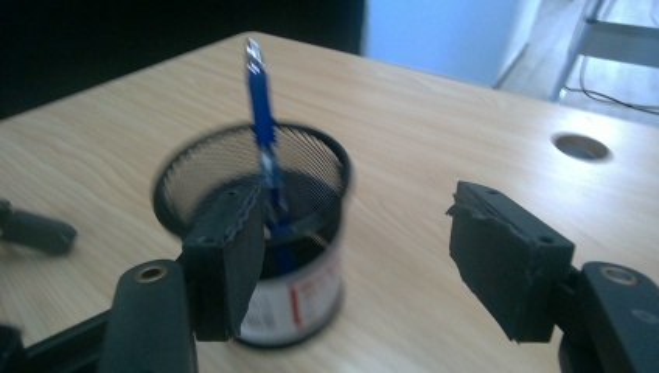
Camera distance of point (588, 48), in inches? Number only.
57.8

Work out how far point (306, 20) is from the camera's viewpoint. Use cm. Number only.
155.6

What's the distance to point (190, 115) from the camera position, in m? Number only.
0.391

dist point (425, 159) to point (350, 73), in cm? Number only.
21.0

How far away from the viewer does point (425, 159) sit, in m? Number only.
0.319

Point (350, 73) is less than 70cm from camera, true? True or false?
True

